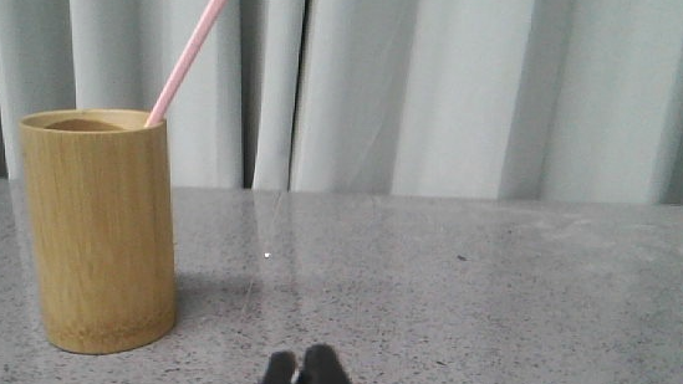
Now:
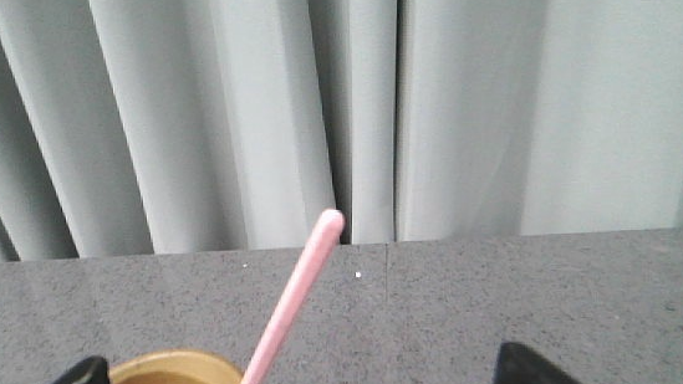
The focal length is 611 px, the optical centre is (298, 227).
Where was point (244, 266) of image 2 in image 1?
hidden
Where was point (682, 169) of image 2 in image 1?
[500, 149]
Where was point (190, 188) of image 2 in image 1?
hidden
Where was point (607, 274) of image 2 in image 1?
[442, 213]
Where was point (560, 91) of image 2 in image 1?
[419, 85]
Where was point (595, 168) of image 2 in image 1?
[442, 148]
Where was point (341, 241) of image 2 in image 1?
[244, 186]
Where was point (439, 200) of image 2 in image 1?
[325, 159]
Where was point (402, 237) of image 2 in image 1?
[293, 188]
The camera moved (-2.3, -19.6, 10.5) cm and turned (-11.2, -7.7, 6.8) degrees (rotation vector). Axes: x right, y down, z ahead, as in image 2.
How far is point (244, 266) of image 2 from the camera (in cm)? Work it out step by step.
In image 1: hidden, so can't triangulate
Depth by eye ≈ 57.2 cm
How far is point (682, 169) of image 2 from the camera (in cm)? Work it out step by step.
In image 1: (500, 149)
Lens distortion: small
With the camera's turn undone = (500, 149) rotated by (11.2, 7.7, -6.8) degrees = (590, -17)
Parallax in y = -17 - 169 = -186 px
Pixels from centre = -17 - 227 = -244 px
Depth = (focal length × move down - pixels from centre × move ahead) / parallax = (611 × (-19.6) - (-244) × 10.5) / (-186) = (-11975.6 - (-2562)) / (-186) = -9413.6 / (-186) = 50.6 cm
